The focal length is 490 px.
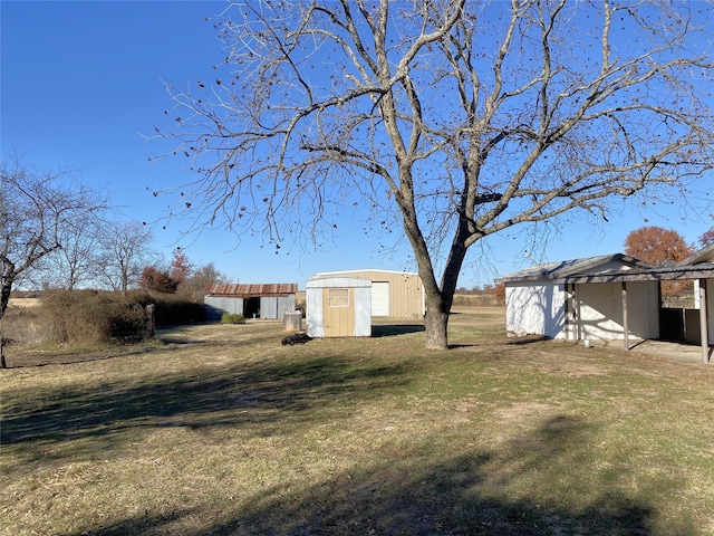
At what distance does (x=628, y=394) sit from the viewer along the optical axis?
7.94m

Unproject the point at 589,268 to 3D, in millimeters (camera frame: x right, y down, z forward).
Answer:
(7890, 19, 16750)

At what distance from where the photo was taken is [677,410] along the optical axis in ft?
22.6

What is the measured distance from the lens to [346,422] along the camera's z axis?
6.64 meters

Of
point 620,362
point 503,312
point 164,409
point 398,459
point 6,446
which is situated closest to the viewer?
point 398,459

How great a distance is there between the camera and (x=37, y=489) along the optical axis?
4.47m

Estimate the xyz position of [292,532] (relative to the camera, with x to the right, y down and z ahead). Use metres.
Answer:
(-0.45, 1.86, 3.49)

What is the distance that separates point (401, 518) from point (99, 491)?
8.81ft

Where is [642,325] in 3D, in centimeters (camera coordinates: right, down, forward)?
(993, 200, 1720)

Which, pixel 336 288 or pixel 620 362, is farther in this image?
pixel 336 288

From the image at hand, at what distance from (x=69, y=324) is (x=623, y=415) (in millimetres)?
18700

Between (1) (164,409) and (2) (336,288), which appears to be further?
(2) (336,288)

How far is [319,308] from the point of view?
19703 millimetres

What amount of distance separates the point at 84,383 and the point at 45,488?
7455mm

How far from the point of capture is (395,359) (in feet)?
42.3

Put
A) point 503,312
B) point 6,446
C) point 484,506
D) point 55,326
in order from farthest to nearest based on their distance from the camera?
1. point 503,312
2. point 55,326
3. point 6,446
4. point 484,506

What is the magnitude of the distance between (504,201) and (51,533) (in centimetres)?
1107

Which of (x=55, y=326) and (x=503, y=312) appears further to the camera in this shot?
(x=503, y=312)

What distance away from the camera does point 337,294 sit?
20016mm

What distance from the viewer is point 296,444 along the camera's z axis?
5.64 meters

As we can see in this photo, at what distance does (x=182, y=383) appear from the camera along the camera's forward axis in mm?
10758

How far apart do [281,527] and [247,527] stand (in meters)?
0.25

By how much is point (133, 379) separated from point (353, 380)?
5.35 metres
